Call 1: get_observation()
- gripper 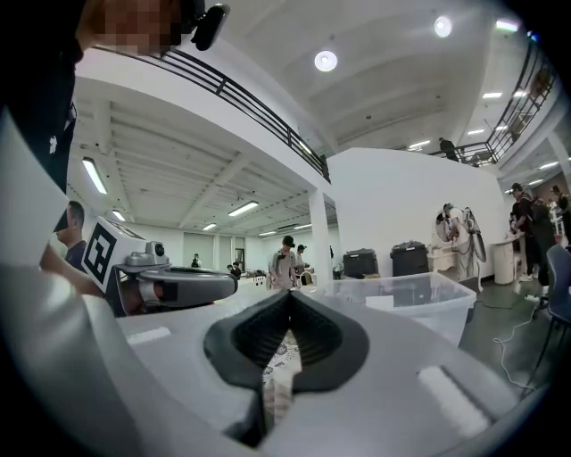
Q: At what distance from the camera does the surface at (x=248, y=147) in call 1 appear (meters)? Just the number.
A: 1.45
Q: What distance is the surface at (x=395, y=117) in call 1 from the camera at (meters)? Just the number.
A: 3.86
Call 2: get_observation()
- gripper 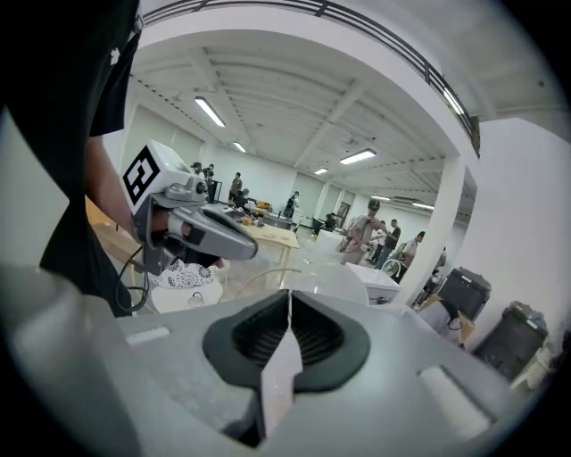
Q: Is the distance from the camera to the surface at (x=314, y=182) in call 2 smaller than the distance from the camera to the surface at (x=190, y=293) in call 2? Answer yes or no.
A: No
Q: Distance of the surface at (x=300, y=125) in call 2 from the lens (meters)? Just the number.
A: 2.36
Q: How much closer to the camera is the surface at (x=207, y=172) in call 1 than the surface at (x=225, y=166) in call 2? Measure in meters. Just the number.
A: 2.91
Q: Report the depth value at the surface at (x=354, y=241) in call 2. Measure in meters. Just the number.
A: 2.09
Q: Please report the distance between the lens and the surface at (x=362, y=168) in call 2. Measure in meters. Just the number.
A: 3.57
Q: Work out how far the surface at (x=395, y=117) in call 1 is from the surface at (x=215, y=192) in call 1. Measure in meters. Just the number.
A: 7.19
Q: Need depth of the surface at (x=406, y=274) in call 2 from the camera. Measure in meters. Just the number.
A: 1.38
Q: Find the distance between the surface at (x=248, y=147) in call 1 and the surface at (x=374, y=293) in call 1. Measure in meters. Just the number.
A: 1.83
